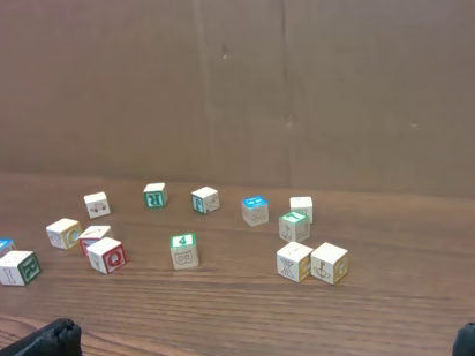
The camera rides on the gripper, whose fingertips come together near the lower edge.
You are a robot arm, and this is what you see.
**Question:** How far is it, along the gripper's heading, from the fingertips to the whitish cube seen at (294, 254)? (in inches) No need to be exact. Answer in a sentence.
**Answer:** Projected onto the approach axis, the distance from the fingertips to the whitish cube seen at (294, 254) comes to 11in.

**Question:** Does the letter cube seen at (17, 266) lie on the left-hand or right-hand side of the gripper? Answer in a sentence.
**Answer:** To grasp the letter cube seen at (17, 266), the jaws have to slide left.

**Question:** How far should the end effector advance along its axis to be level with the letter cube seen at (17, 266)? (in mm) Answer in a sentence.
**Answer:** Projected onto the approach axis, the distance from the fingertips to the letter cube seen at (17, 266) comes to 279mm.

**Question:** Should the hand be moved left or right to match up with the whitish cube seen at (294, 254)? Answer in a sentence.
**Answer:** Relative to my fingers, the whitish cube seen at (294, 254) is on my right.

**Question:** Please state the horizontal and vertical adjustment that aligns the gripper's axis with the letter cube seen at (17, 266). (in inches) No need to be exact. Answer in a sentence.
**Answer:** In the tool frame, pointing the fingers straight at the letter cube seen at (17, 266) calls for a shift of 12in to the left and 7in down.

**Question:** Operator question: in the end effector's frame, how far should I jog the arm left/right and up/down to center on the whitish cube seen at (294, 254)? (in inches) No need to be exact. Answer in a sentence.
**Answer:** Aligning the claw with the whitish cube seen at (294, 254) in the gripper's frame takes 1in to the right and 6in down.

